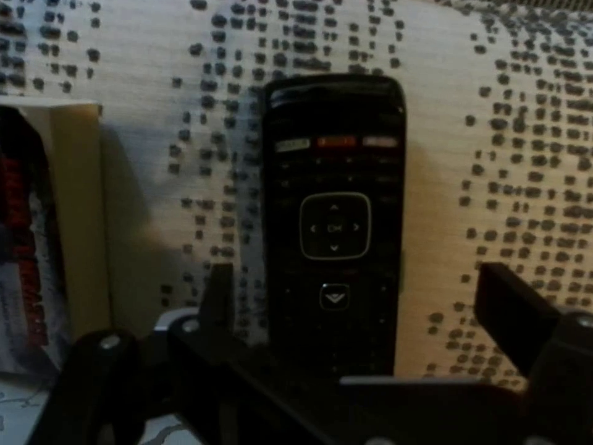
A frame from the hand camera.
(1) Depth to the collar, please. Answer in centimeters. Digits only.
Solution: no collar visible
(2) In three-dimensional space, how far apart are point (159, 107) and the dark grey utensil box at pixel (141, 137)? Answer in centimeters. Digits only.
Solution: not in frame
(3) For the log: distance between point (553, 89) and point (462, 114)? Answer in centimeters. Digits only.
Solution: 4.4
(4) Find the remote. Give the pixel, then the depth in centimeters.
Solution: (335, 225), 17.0 cm
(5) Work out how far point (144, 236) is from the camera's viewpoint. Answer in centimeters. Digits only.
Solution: 18.5
